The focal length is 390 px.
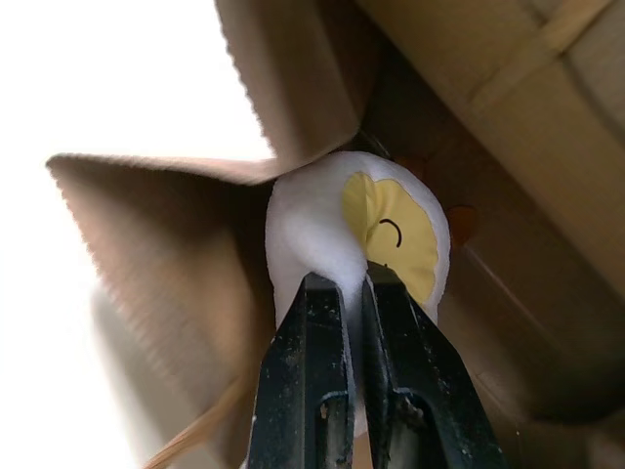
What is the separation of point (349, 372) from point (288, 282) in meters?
0.04

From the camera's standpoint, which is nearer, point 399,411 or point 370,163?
point 399,411

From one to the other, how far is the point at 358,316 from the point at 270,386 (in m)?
0.03

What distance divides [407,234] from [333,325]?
52 millimetres

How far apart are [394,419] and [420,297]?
56 mm

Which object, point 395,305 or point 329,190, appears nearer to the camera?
point 395,305

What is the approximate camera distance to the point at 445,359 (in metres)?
0.06

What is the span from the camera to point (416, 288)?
0.366ft

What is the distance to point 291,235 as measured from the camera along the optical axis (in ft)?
0.30

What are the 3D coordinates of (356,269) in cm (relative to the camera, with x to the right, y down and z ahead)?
(1.1, 0.8, 8.3)

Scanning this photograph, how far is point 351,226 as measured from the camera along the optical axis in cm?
9.5

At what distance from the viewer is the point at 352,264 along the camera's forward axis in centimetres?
8.3

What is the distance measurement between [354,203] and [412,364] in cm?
4.9

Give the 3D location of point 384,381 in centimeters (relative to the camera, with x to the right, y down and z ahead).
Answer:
(1.2, 2.4, 6.2)

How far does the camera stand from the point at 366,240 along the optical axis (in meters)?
0.10

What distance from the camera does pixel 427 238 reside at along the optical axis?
0.12 m

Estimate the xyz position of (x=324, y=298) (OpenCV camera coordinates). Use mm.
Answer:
(3, 12, 75)

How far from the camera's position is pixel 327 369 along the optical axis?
6.2 centimetres

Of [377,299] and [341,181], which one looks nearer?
[377,299]

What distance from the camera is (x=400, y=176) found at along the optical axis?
0.12 meters
